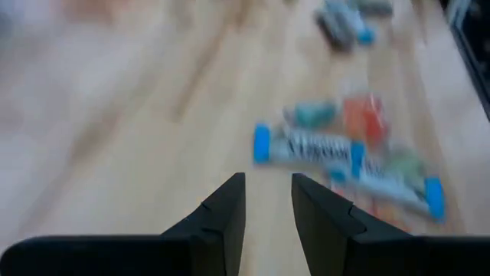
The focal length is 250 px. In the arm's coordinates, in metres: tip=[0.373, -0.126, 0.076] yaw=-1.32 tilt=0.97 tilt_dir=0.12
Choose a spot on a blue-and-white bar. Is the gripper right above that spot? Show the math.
Blue-and-white bar: at (306, 146)
Going straight down, the gripper lands at: (240, 232)
Offset right in the image ≈ 0.050 m
Offset up in the image ≈ 0.065 m
Image right, in the arm's axes = (cos(yaw), sin(yaw)) = (cos(-1.32), sin(-1.32)) = (0.248, -0.969)
Image up, in the arm's axes = (-sin(yaw), cos(yaw)) = (0.969, 0.248)
Move = offset right × image right + offset up × image up = 0.050 × (0.248, -0.969) + 0.065 × (0.969, 0.248) = (0.075, -0.032) m
New position = tip + move = (0.373, -0.126) + (0.075, -0.032) = (0.448, -0.158) m
Distance to move = √(0.075² + (-0.032)²) = 0.082 m
Lined up (within 0.02 m)? 0.082 ≥ 0.02, so no
